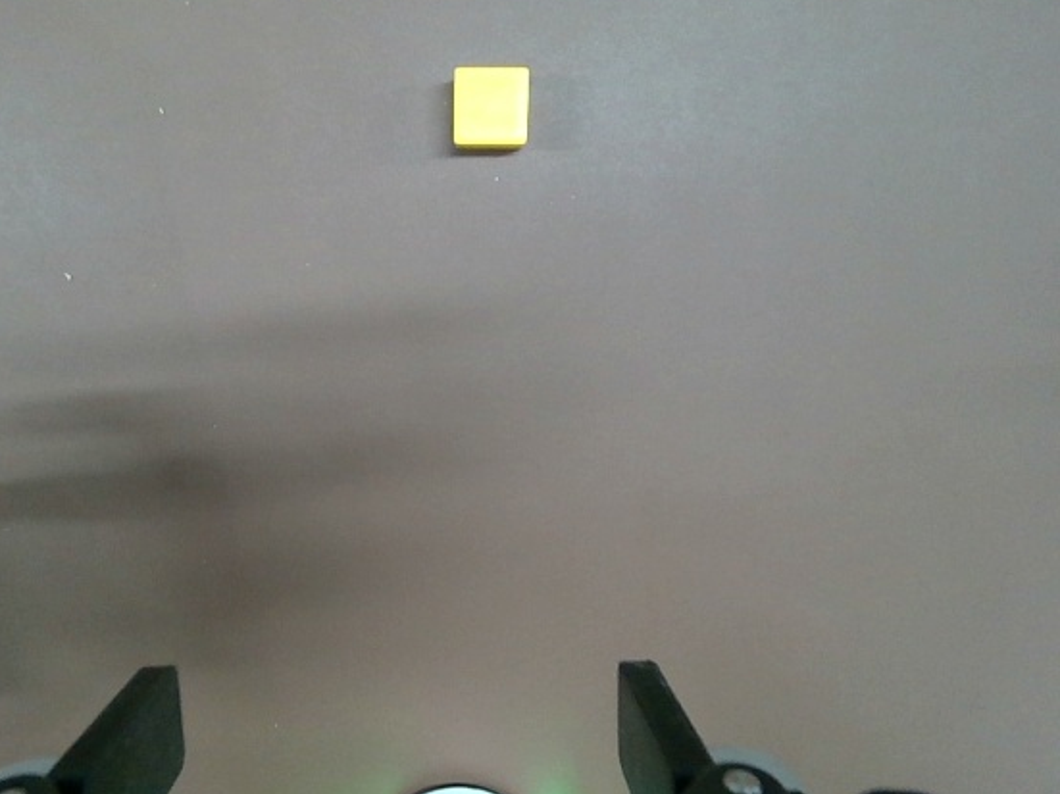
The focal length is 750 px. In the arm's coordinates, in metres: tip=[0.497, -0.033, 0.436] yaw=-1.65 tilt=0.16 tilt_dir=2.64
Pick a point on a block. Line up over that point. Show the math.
Block: at (491, 106)
Spot straight below the gripper: (466, 335)
Error right in the image ≈ 0.019 m
Error up in the image ≈ 0.165 m
Image right, in the arm's axes = (cos(yaw), sin(yaw)) = (cos(-1.65), sin(-1.65)) = (-0.079, -0.997)
Image up, in the arm's axes = (-sin(yaw), cos(yaw)) = (0.997, -0.079)
Move = error right · image right + error up · image up = 0.019 · (-0.079, -0.997) + 0.165 · (0.997, -0.079) = (0.163, -0.032) m
Target = tip + move = (0.497, -0.033) + (0.163, -0.032) = (0.660, -0.065) m
Distance to move = √(0.163² + (-0.032)²) = 0.166 m
Lined up already (within 0.02 m)? 0.166 ≥ 0.02, so no
